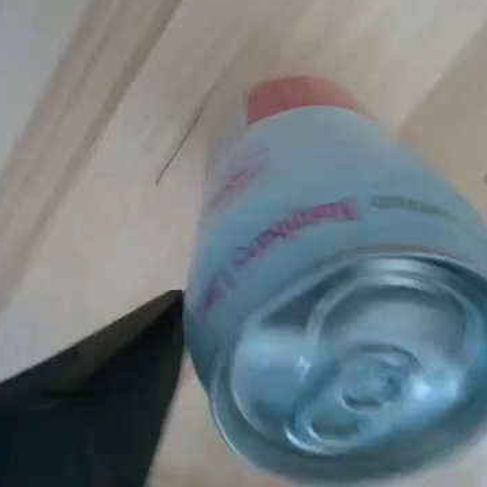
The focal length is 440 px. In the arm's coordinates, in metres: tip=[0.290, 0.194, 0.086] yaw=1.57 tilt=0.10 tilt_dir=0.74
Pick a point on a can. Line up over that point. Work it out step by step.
Can: at (356, 330)
Going straight down, the gripper lands at: (331, 315)
Gap right in the image: about 0.000 m
Gap up in the image: about 0.012 m, after correcting for the viewing angle (in raw pixels, the point is below the landing spot)
Image right, in the arm's axes = (cos(yaw), sin(yaw)) = (cos(1.57), sin(1.57)) = (0.001, 1.000)
Image up, in the arm's axes = (-sin(yaw), cos(yaw)) = (-1.000, 0.001)
Move = gap right * image right + gap up * image up = 0.000 * (0.001, 1.000) + 0.012 * (-1.000, 0.001) = (-0.012, 0.000) m
Goal = tip + move = (0.290, 0.194) + (-0.012, 0.000) = (0.278, 0.194) m
Distance to move = sqrt((-0.012)^2 + 0.000^2) = 0.012 m
Lined up before the move (within 0.02 m)? 0.012 < 0.02, so yes
